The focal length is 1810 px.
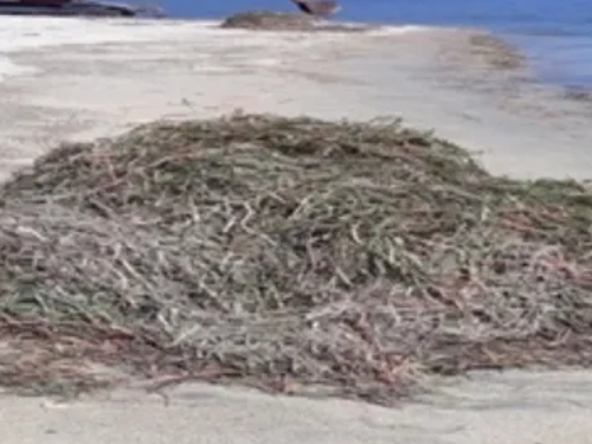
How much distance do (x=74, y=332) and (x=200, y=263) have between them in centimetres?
66

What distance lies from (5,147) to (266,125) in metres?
6.51

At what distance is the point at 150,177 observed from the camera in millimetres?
8085

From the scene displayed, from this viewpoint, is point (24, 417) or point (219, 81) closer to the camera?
point (24, 417)

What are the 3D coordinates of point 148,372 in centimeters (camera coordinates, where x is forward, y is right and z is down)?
(656, -53, 54)

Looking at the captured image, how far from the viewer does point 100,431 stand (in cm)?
589

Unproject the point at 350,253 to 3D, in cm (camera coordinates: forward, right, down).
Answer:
(743, 22, 13)

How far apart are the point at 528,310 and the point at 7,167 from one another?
6801 mm

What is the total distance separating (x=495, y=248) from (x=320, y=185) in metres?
0.87

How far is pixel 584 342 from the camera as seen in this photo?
23.1 feet

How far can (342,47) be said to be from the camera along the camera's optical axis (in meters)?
36.4

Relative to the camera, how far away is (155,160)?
8.26m

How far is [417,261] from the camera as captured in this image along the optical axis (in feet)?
24.4

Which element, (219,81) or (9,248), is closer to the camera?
(9,248)

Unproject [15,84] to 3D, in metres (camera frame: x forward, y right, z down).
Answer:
(22.67, -3.50, -1.71)

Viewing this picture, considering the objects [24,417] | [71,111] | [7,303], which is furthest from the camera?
[71,111]

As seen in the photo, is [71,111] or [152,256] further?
[71,111]

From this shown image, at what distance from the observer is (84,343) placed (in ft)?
22.4

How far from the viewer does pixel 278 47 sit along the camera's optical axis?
3552 centimetres

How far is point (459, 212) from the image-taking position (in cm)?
785

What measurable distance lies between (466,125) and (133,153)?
11193 mm

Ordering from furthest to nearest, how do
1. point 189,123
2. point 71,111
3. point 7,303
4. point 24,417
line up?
point 71,111 → point 189,123 → point 7,303 → point 24,417

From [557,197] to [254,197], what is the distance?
1.48 metres
